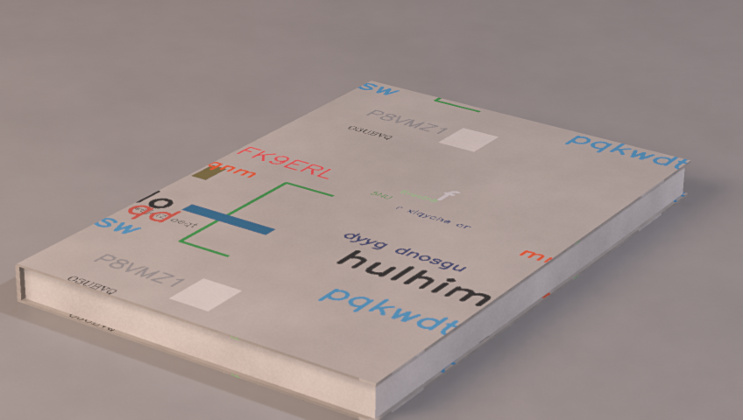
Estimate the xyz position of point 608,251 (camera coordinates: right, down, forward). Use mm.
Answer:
(94, 16, 859)

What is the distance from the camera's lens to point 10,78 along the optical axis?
1.03m

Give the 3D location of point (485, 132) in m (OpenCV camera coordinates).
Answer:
(0.049, -0.033, 0.932)

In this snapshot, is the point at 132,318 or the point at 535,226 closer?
the point at 132,318

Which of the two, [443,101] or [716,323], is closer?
[716,323]

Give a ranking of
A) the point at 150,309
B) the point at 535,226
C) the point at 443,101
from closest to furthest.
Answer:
the point at 150,309
the point at 535,226
the point at 443,101

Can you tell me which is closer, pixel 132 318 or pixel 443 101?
pixel 132 318

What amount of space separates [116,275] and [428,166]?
0.16m

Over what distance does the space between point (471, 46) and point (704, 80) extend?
0.386 ft

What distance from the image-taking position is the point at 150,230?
0.84m

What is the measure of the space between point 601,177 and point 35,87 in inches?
11.32

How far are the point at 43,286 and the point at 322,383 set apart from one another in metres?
0.13

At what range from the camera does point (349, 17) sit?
1117 mm

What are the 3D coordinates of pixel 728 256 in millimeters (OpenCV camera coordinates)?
(141, 19, 859)

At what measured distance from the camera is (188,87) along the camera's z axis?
102.1 cm

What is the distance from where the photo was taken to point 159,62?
1052 mm

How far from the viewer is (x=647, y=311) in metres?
0.81

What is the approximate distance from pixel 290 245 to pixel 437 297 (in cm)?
7.0

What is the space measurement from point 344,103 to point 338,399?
0.25 m

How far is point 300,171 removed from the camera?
0.89 m

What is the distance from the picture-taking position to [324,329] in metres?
0.76

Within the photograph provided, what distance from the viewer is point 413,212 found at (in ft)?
2.81

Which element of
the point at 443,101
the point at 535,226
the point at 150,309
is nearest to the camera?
the point at 150,309
